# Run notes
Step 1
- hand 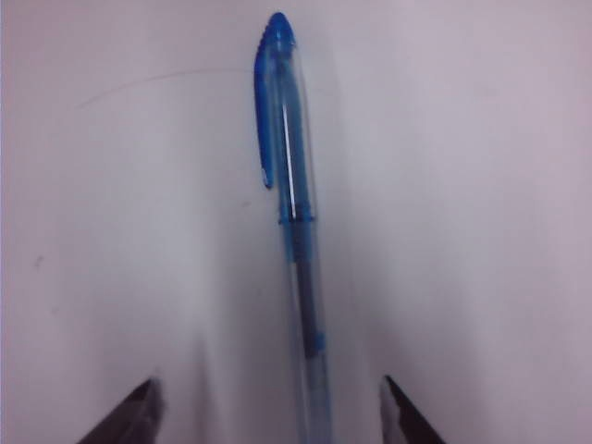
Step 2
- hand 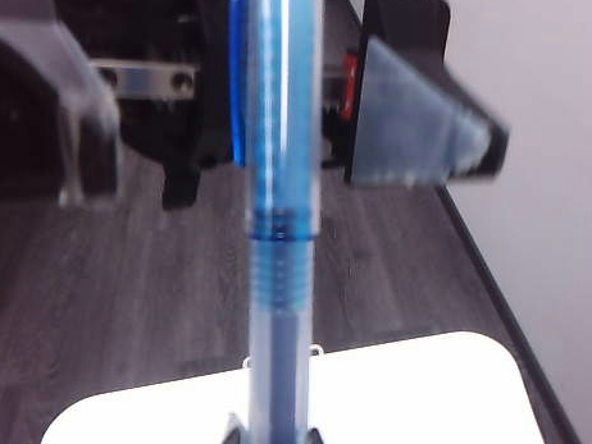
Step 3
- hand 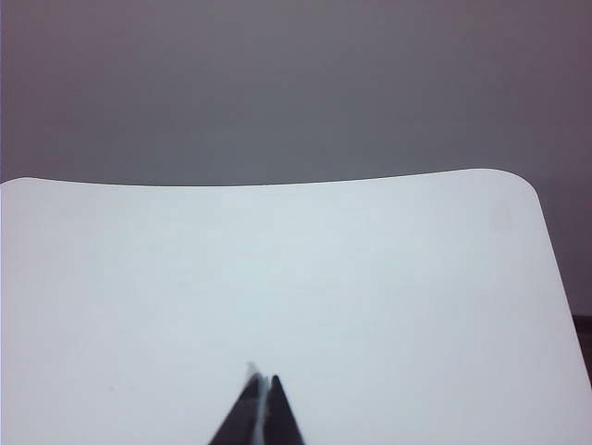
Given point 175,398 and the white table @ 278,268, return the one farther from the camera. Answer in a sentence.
I think the white table @ 278,268.
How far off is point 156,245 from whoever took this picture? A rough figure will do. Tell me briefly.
46cm, roughly.
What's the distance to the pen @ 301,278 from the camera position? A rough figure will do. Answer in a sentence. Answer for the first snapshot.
It's about 14cm away.
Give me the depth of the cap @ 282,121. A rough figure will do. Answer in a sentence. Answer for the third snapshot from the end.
Its depth is about 14cm.
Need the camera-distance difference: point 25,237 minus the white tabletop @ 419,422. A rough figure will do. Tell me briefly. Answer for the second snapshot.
Something like 180cm.
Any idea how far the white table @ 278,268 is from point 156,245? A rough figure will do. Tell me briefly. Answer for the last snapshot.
About 15cm.
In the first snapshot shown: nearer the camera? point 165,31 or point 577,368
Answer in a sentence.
It's point 577,368.
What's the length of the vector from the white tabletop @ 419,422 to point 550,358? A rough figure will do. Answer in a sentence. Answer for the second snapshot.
I get 94cm.
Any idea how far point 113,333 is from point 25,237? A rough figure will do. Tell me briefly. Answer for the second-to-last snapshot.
Close to 71cm.
